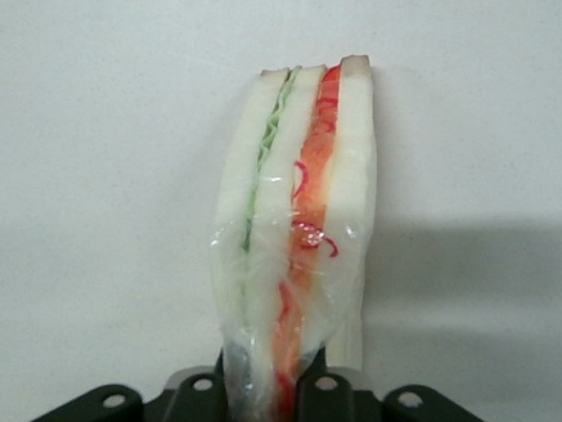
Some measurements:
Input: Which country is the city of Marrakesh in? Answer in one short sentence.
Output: Marrakesh is in Morocco.
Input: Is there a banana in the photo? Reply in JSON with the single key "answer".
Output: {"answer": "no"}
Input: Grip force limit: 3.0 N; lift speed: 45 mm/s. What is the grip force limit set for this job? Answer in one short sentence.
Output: The grip force limit is 3.0 N.
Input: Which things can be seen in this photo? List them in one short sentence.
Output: A wrapped sandwich, black gripper fingers and a plain pale surface are in view.
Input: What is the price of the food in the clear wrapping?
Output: Can't tell from the photo.
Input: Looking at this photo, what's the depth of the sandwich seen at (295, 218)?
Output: 5.2 inches.
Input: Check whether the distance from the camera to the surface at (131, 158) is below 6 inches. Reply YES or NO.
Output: NO.
